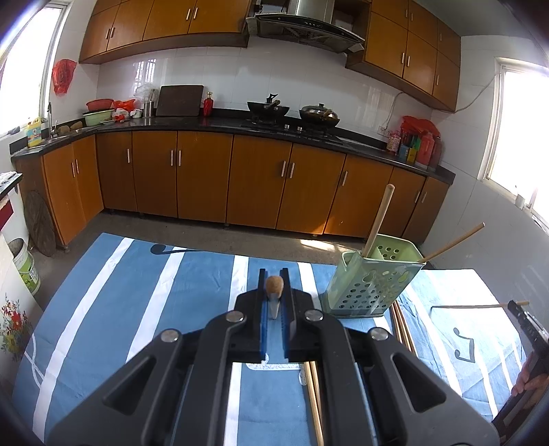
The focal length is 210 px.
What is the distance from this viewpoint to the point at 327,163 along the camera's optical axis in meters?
1.352

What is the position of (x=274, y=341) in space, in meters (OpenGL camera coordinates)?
(0.001, -0.173, -0.278)

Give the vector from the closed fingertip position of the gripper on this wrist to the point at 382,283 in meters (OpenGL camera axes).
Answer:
(0.167, -0.058, -0.155)

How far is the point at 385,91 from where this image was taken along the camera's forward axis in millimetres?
1539

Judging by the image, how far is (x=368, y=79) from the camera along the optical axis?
1.487m

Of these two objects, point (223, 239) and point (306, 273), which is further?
point (223, 239)

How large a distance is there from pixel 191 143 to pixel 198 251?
1069 millimetres

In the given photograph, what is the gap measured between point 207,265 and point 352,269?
0.865 feet

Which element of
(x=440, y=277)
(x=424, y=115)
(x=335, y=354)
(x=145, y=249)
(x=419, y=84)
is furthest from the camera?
(x=424, y=115)

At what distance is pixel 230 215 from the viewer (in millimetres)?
1531

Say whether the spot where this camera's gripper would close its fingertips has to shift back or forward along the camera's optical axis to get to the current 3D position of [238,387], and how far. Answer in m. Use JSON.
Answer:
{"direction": "forward", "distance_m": 0.075}

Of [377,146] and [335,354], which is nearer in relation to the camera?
[335,354]

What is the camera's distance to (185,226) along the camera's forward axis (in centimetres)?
153.2

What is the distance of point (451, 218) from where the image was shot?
141.7cm

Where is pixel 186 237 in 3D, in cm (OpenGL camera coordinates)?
(-63.6, -9.6, -143.7)

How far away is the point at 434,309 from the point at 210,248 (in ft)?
4.299

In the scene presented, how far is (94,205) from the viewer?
1.265 meters

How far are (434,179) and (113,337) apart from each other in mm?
2102

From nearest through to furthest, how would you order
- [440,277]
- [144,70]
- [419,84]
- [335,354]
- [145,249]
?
[335,354] < [145,249] < [440,277] < [419,84] < [144,70]

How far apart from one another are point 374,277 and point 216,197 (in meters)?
1.321

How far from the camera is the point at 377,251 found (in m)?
0.314

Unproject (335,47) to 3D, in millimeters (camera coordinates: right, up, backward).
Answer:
(519, 1482, -1244)

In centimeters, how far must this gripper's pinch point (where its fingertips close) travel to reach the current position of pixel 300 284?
27.5

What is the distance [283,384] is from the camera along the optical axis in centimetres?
21.8

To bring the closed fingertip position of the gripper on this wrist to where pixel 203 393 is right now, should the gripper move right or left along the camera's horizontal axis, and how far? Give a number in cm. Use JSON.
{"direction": "left", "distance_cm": 1.9}

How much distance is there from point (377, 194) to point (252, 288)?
144.7 centimetres

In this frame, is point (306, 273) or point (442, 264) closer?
point (306, 273)
